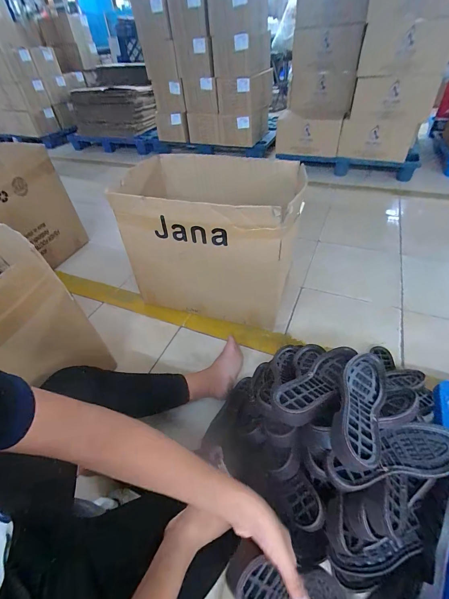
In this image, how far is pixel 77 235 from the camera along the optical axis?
1648 millimetres

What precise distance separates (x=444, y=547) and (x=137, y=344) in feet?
3.313

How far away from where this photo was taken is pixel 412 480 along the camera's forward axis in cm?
56.0

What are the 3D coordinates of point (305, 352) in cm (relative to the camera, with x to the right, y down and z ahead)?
(21.6, 14.1, 75.4)

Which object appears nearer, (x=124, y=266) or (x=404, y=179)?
(x=124, y=266)

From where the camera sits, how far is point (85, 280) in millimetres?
1422

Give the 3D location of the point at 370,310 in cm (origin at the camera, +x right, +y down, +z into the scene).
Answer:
(59.3, 4.3, 114.3)

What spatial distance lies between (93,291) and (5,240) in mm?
519

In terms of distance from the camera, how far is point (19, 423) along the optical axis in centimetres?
28.2

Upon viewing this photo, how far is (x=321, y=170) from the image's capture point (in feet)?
6.698

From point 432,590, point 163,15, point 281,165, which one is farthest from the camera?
point 163,15

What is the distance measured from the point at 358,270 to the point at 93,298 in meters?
1.350

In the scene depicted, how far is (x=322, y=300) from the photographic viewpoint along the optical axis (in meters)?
1.196

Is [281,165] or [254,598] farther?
[281,165]

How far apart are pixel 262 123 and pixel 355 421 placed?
236.3cm

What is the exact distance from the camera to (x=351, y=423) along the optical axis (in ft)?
1.527

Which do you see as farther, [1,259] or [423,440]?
[1,259]

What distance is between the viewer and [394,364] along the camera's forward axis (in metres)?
0.952

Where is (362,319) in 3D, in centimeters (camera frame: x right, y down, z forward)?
(54.1, 7.8, 110.3)

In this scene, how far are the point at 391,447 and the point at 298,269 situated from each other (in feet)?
2.973

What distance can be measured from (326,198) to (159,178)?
3.840 ft

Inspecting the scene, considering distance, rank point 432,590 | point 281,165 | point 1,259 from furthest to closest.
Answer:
1. point 281,165
2. point 1,259
3. point 432,590

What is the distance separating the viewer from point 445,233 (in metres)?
1.754
